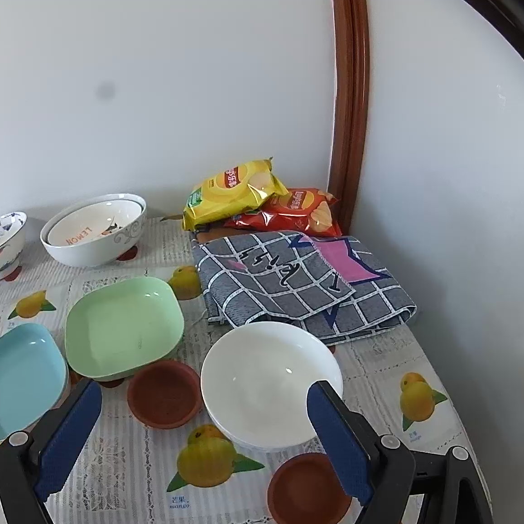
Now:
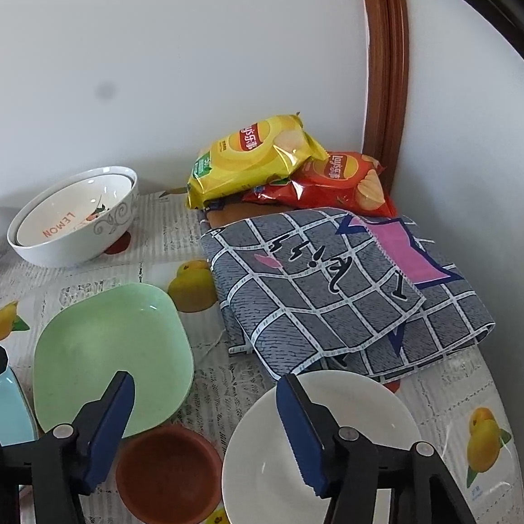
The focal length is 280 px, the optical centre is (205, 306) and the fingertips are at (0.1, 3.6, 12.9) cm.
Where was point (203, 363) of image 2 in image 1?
[190, 330]
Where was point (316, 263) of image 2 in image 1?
[272, 267]
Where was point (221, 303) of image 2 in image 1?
[204, 291]
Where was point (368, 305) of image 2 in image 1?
[309, 294]
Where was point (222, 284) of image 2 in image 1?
[205, 277]
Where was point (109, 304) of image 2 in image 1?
[123, 291]
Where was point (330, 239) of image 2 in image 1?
[283, 251]
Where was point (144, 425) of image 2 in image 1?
[147, 360]
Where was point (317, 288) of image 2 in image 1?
[271, 282]
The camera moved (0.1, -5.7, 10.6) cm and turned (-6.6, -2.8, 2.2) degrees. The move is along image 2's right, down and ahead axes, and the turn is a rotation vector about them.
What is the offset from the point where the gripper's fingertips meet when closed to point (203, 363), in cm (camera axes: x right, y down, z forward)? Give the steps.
Same point in image 1: (190, 330)
Lens distortion: small
With the camera's turn undone = (190, 330) rotated by (6.6, 2.8, -2.2) degrees = (204, 298)
Disparity in y = 298 − 363 = -65 px
Pixels from centre = 298 − 306 = -8 px
Depth = (focal length × move down − pixels from centre × move ahead) ÷ disparity = (280 × (-5.7) − (-8) × 10.6) ÷ (-65) = (-1596 − (-84.8)) ÷ (-65) = -1511.2 ÷ (-65) = 23.2 cm
Right of the camera = (x − centre x) × depth ÷ focal length = (203 − 205) × 23.2 ÷ 280 = -0.2 cm
Down from the camera = (y − centre y) × depth ÷ focal length = (363 − 306) × 23.2 ÷ 280 = 4.7 cm
From the fingertips = (right, down, depth) − fingertips = (-0.2, 4.7, 23.2) − (0.1, 3.6, 12.9) = (-0.3, 1.1, 10.3) cm
Would the fingertips close on that exact spot? no
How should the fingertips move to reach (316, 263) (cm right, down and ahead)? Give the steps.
Same point in image 1: (272, 267)
Lens distortion: small
With the camera's turn undone = (272, 267) rotated by (6.6, 2.8, -2.2) degrees = (286, 230)
Disparity in y = 230 − 263 = -33 px
Pixels from centre = 230 − 306 = -76 px
Depth = (focal length × move down − pixels from centre × move ahead) ÷ disparity = (280 × (-5.7) − (-76) × 10.6) ÷ (-33) = (-1596 − (-805.6)) ÷ (-33) = -790.4 ÷ (-33) = 24.0 cm
Right of the camera ≈ 10.2 cm
Down from the camera ≈ -3.9 cm
From the fingertips = (right, down, depth) − fingertips = (10.2, -3.9, 24.0) − (0.1, 3.6, 12.9) = (10.1, -7.5, 11.1) cm
Would the fingertips close on that exact spot? no
